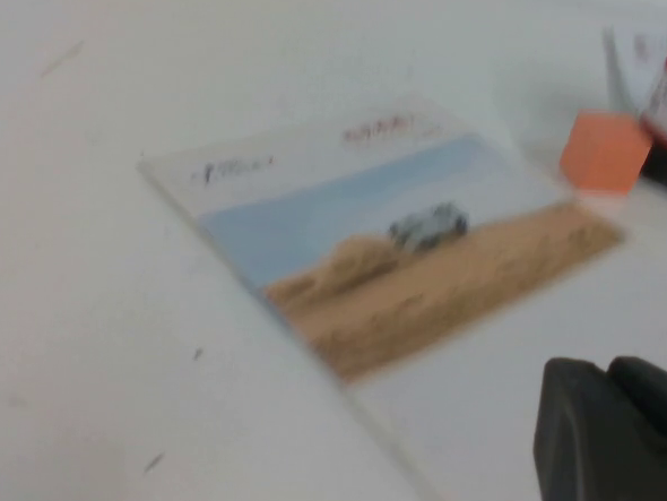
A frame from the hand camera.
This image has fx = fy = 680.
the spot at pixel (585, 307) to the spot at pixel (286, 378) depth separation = 6.6 cm
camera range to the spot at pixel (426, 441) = 27.7 cm
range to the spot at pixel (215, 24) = 59.2 cm
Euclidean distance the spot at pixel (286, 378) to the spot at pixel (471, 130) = 28.2 cm
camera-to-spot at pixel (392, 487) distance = 25.8 cm
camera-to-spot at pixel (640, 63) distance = 63.4 cm
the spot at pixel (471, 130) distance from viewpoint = 50.5 cm
